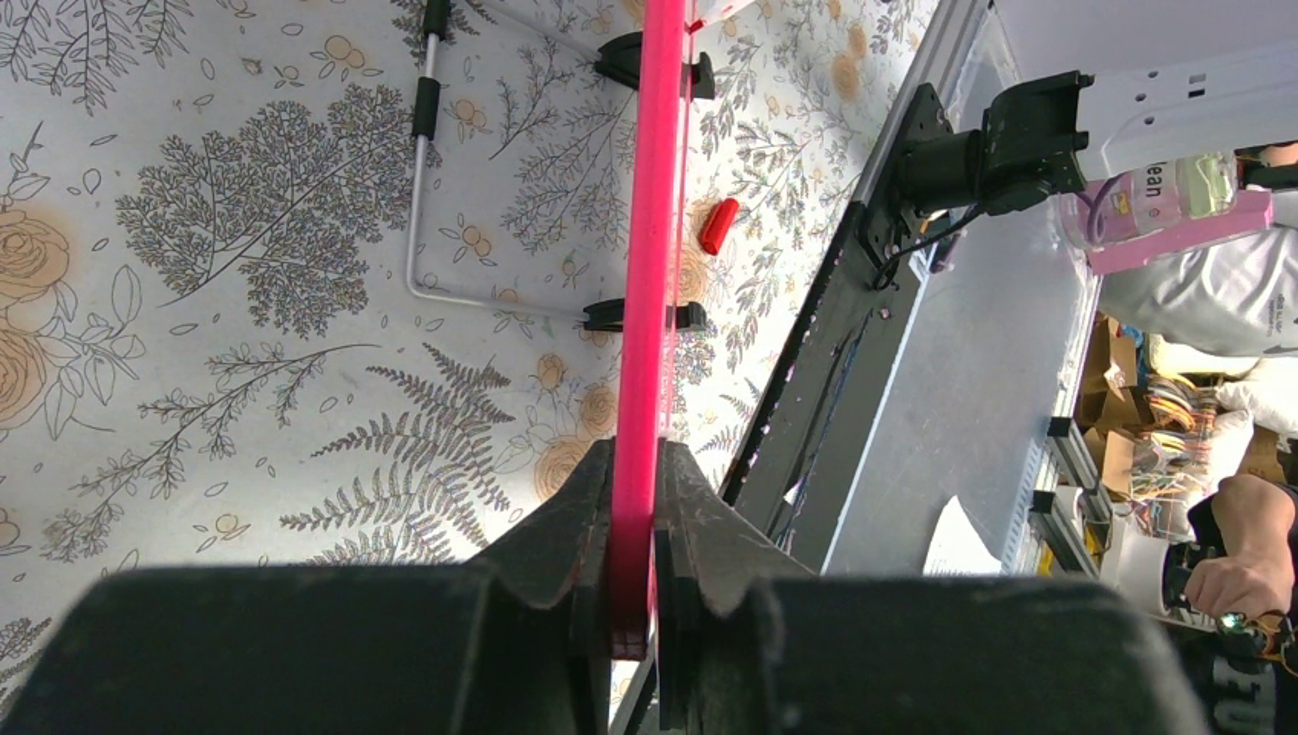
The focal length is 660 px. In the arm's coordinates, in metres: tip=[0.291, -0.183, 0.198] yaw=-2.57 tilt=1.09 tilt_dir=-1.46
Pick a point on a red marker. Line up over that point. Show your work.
Red marker: at (718, 222)
Where the gripper would land: (372, 429)
Offset right in the image ≈ 0.212 m
Offset up in the image ≈ 0.130 m
Image right, in the arm's axes = (cos(yaw), sin(yaw)) = (cos(-2.57), sin(-2.57)) = (-0.841, -0.541)
Image up, in the arm's axes = (-sin(yaw), cos(yaw)) = (0.541, -0.841)
Move = offset right × image right + offset up × image up = 0.212 × (-0.841, -0.541) + 0.130 × (0.541, -0.841) = (-0.108, -0.224) m
Target = tip + move = (0.291, -0.183) + (-0.108, -0.224) = (0.183, -0.407) m
Distance to move = √((-0.108)² + (-0.224)²) = 0.249 m
Lined up already (within 0.02 m)? 0.249 ≥ 0.02, so no
